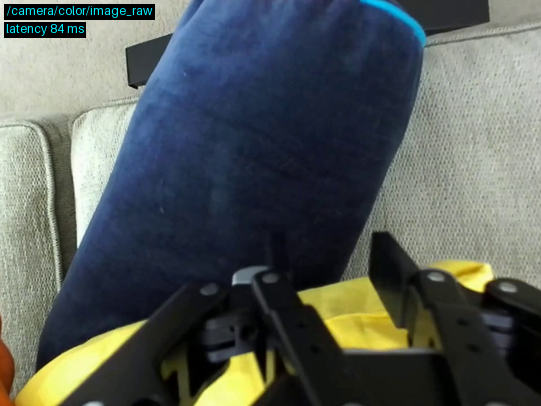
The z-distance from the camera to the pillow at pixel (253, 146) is 23 cm.
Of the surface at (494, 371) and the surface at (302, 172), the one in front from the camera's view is the surface at (494, 371).
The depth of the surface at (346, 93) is 22 cm.
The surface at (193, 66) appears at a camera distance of 23 cm.
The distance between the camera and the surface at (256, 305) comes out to 12 cm.
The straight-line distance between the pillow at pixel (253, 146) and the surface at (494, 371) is 17 cm.
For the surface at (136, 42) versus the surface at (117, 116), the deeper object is the surface at (136, 42).
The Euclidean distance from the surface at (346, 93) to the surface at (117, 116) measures 32 cm.
